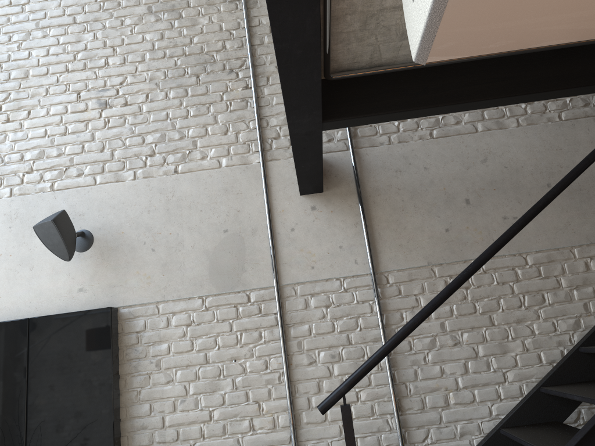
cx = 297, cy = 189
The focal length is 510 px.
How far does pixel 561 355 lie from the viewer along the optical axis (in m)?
2.85

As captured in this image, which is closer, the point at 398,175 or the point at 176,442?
the point at 176,442

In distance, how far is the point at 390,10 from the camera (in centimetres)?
185

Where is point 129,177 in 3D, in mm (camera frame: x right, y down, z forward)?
(-1072, -78, 3288)

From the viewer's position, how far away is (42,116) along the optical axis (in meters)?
3.44

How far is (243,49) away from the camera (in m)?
3.51

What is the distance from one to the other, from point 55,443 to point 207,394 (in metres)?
0.84

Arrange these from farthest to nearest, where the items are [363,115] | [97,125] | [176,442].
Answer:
1. [97,125]
2. [176,442]
3. [363,115]

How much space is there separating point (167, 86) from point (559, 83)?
7.78ft

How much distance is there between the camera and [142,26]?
360cm

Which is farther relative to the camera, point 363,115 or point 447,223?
point 447,223

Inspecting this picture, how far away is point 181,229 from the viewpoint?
3165 millimetres

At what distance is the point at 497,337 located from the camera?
2892mm

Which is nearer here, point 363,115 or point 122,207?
point 363,115

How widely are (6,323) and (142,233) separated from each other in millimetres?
907

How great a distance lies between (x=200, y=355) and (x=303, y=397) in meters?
0.63

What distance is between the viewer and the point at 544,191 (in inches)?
123

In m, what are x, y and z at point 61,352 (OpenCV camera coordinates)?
(-1.33, 0.92, 2.90)

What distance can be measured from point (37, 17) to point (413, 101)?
9.50 feet

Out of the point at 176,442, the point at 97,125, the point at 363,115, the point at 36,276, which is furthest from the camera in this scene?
the point at 97,125

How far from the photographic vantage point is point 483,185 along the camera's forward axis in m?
3.14

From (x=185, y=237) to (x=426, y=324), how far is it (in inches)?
59.7

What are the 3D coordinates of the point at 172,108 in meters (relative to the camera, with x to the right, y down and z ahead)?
(-0.83, -0.54, 3.42)
